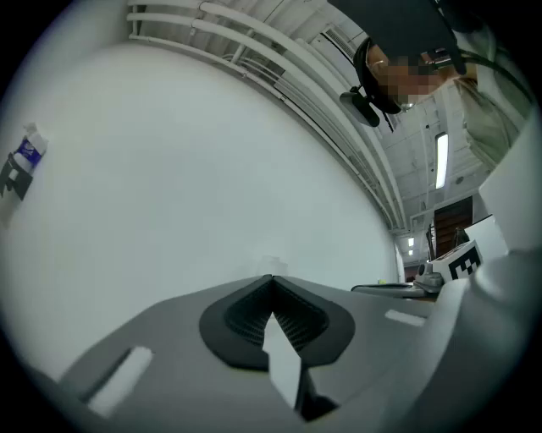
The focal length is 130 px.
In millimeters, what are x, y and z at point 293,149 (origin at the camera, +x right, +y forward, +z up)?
(168, 901, 509)

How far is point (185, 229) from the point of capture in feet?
1.168

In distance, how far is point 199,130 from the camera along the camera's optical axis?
48.1 cm

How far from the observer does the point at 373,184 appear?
73.70 inches

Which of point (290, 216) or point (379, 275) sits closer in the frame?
point (290, 216)

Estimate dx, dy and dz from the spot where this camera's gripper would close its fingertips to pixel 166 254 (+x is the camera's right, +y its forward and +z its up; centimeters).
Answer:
(-31.0, 19.0, -6.0)

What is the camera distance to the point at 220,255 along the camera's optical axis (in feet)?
1.299

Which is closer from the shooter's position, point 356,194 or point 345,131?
point 345,131

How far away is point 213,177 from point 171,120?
36.1 centimetres

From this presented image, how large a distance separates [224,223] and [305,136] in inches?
46.46

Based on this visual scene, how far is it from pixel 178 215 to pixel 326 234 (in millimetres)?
814

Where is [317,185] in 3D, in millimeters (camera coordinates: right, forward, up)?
(350, 931, 231)

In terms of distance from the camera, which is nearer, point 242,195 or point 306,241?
point 242,195

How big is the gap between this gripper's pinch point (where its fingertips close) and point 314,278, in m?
0.628

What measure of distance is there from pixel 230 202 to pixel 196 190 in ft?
0.433

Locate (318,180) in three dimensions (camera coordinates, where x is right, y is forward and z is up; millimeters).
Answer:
(382, 973, 285)

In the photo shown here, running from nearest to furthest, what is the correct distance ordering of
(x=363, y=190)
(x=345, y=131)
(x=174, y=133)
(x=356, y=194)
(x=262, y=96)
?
1. (x=174, y=133)
2. (x=262, y=96)
3. (x=345, y=131)
4. (x=356, y=194)
5. (x=363, y=190)

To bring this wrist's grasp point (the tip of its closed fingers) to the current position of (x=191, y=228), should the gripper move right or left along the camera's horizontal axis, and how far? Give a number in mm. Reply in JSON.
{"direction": "left", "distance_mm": 261}

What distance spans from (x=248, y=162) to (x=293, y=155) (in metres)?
0.430

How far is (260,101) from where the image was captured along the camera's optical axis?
0.894m

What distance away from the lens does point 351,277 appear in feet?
2.849

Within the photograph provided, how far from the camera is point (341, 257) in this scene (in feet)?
2.801

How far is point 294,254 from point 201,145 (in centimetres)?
65.0

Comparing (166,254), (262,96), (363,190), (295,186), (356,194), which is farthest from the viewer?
(363,190)

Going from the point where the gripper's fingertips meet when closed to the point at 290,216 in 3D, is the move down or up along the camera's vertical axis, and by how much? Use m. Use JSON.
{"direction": "up", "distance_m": 0.052}

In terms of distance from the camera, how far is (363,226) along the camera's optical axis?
135.2 cm

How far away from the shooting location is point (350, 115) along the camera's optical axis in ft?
3.383
